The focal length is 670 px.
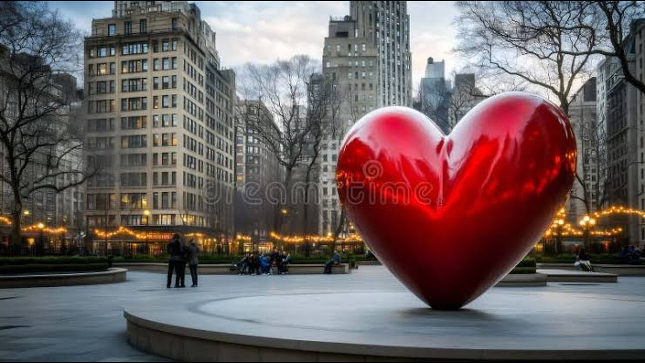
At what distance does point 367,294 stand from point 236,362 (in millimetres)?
9203

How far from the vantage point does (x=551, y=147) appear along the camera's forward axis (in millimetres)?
10945

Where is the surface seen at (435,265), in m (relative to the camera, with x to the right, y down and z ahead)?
(1.90, 1.42, 11.27)

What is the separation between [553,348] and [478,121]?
15.0 ft

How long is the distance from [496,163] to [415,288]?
2.77 m

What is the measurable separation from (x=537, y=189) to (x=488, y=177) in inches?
32.6

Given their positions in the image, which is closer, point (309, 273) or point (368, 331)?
point (368, 331)

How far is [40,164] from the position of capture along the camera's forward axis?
4272 cm

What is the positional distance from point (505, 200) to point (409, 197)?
1.54m

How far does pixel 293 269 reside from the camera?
42.1 metres

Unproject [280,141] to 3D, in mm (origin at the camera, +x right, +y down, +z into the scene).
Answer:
(-3348, -3185, 53906)

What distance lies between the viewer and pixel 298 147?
58000 millimetres

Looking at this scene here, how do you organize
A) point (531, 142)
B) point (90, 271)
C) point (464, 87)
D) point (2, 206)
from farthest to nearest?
point (2, 206)
point (464, 87)
point (90, 271)
point (531, 142)

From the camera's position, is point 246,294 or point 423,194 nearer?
point 423,194

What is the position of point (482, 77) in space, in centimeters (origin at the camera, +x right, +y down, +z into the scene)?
(874, -568, 3656)

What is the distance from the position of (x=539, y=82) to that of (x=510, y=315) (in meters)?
27.2

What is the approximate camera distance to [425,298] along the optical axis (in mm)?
12273

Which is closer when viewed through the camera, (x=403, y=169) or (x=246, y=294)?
(x=403, y=169)

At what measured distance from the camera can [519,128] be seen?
10867mm

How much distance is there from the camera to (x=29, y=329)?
42.1 feet

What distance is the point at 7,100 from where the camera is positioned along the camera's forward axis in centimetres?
3753

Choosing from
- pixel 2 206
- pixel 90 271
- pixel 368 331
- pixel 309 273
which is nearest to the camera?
pixel 368 331

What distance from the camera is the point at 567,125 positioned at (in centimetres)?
1140
